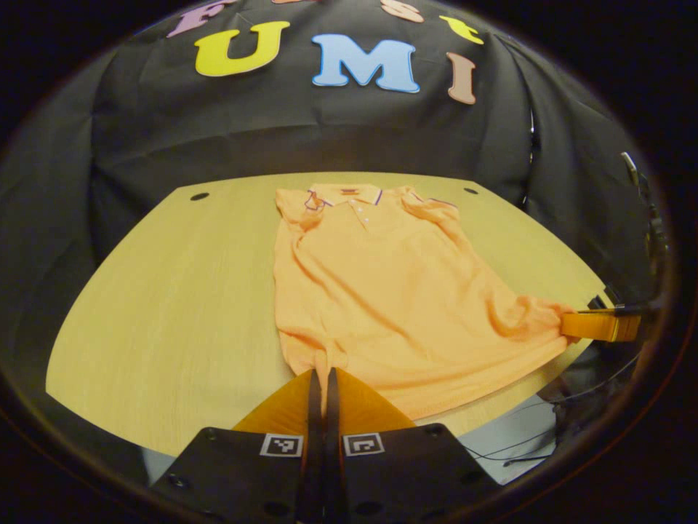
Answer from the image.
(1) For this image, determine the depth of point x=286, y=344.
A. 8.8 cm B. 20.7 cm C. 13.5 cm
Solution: B
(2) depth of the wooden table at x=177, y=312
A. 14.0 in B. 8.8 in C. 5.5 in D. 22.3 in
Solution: B
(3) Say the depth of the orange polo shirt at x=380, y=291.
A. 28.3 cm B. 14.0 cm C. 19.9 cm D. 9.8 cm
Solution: A
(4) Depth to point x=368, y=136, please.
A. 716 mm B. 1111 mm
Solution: A
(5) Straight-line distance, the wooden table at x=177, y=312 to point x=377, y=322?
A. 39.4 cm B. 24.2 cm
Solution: B
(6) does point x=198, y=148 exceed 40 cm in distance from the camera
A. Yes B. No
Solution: A
